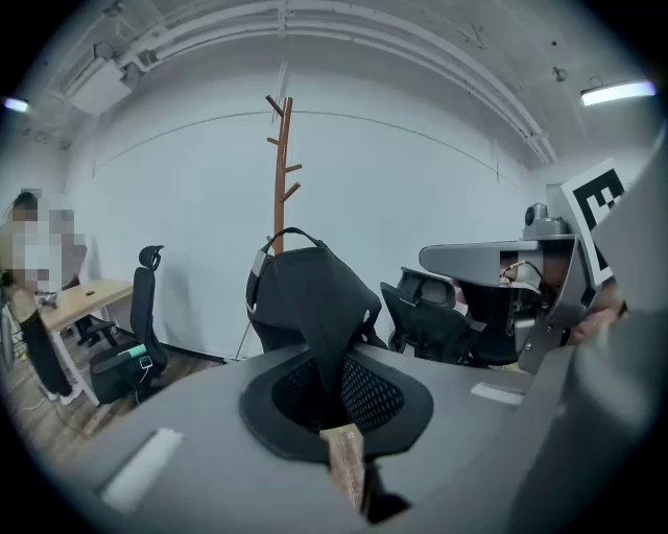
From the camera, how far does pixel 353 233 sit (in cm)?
113.6

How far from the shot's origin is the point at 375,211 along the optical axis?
1.13 m

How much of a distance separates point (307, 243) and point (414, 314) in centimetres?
81.5

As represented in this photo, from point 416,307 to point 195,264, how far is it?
1500mm

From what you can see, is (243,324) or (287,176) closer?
(287,176)

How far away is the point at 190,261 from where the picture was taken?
0.97m

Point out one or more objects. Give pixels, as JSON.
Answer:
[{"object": "cap", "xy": [312, 292]}]

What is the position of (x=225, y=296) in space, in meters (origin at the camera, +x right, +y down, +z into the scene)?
(-0.842, 0.246, 1.070)

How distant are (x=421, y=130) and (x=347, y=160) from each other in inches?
31.62

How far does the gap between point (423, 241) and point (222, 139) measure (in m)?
1.80

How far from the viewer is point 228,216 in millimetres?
973

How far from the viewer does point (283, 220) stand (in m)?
0.50

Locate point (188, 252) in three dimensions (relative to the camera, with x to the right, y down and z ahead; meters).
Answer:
(-1.128, -0.094, 0.957)

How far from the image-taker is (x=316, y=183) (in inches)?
40.81

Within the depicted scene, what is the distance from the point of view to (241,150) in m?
0.90

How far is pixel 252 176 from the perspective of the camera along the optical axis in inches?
37.47

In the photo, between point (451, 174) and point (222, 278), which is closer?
point (222, 278)

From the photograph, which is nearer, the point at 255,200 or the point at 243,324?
the point at 255,200
